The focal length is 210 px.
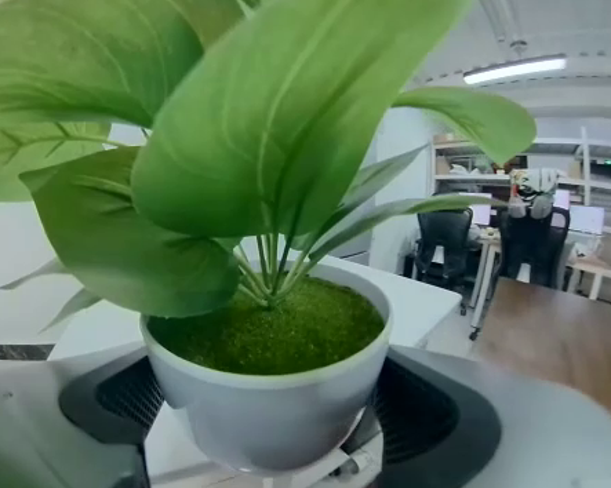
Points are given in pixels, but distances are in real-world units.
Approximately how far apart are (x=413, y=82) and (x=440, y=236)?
2.337 metres

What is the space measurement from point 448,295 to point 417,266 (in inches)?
69.20

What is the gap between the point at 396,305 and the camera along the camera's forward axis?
1.035ft

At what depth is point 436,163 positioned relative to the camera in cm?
259.7

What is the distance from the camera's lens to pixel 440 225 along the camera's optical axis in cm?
169.4

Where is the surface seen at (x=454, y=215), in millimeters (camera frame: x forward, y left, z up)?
(1612, -1253, 233)

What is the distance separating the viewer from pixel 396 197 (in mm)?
2029

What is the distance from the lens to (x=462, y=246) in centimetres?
166.0

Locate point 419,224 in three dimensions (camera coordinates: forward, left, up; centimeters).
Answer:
(184.9, -105.3, 18.1)

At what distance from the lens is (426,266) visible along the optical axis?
5.951ft

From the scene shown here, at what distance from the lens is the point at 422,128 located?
8.126ft

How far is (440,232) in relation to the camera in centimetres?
170.4
